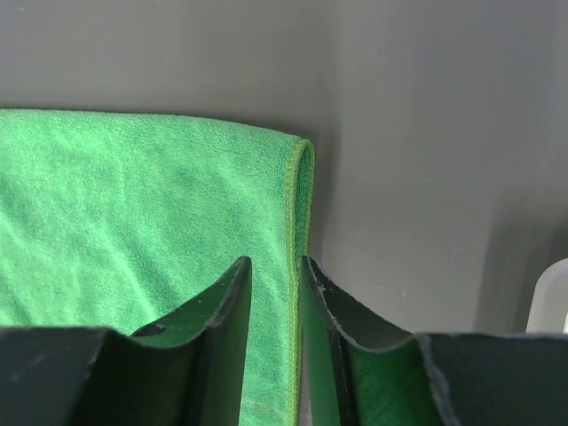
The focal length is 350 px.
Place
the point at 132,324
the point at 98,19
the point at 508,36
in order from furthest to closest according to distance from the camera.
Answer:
the point at 132,324 > the point at 98,19 > the point at 508,36

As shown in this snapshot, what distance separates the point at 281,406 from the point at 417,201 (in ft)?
0.502

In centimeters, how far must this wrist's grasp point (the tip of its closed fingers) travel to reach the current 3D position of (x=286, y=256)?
4.6

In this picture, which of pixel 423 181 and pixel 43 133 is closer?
pixel 423 181

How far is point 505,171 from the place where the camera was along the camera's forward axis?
0.544 ft

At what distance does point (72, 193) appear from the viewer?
0.719 feet

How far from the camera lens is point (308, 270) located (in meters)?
0.123

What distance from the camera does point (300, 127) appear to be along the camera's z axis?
183 millimetres

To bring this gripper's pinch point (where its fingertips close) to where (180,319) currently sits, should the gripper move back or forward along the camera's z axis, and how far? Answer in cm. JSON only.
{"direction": "back", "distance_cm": 6.8}

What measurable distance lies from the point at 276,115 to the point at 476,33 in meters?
0.100

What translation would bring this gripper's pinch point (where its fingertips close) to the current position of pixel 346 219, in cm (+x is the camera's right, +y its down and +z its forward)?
(3.8, -1.8, 3.9)

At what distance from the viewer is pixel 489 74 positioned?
6.24 inches

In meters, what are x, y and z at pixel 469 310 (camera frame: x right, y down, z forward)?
(0.099, 0.050, 0.184)

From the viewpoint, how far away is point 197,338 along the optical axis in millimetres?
65

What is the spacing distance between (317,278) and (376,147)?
0.299ft

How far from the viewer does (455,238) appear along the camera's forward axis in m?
0.178

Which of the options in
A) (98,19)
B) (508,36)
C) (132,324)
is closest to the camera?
(508,36)

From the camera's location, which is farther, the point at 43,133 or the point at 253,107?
the point at 43,133

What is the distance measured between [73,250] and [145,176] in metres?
0.077

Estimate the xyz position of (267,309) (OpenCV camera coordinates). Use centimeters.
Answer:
(-1.0, 5.6, 20.8)

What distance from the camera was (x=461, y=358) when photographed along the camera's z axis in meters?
0.032

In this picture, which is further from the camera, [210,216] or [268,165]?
[210,216]

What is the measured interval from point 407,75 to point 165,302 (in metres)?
0.190

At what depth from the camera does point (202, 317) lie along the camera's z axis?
0.270 ft

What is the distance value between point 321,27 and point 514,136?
0.347 ft

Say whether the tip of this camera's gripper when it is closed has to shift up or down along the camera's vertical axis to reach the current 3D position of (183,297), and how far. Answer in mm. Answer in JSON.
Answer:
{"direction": "down", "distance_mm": 32}

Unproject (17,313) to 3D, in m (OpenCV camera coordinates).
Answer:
(-0.197, 0.072, 0.253)
